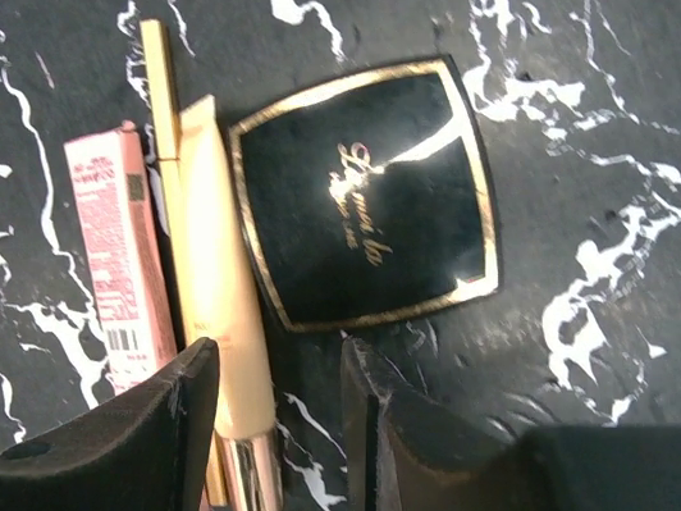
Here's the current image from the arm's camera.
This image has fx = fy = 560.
**Rejecting the object shown lower in the frame, which of the cream tube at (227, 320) or the dark square compact would be chosen?**
The dark square compact

**If a plate must go to the left of both the dark square compact and the cream tube in the image, which one must it go beside, the dark square compact or the cream tube?**
The cream tube

**If a zoomed-in crop is centered on the dark square compact and I want it on the cream tube instead, which way do I slide the crop, left or right?**
Left

**Calling sorted(objects, key=lambda o: o.y) on pixel coordinates with y pointing down, which is first, the cream tube or the dark square compact?**
The dark square compact

